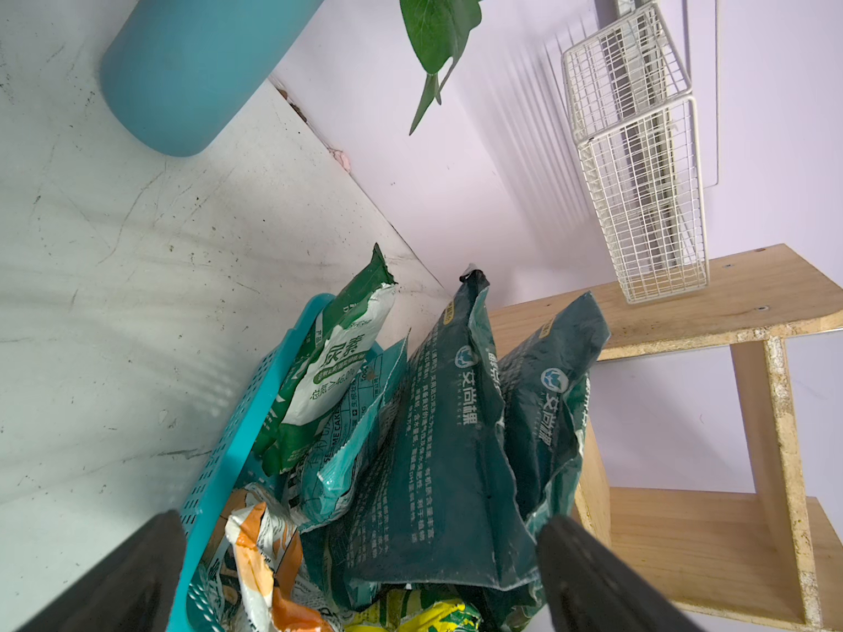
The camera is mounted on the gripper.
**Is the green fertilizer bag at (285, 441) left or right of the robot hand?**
Left.

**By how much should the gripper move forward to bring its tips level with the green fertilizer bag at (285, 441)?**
17.7 cm.

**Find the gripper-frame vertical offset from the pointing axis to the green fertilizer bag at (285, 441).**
13.6 cm down.

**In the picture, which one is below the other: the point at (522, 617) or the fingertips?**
The point at (522, 617).

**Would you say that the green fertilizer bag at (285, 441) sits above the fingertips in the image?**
Yes.

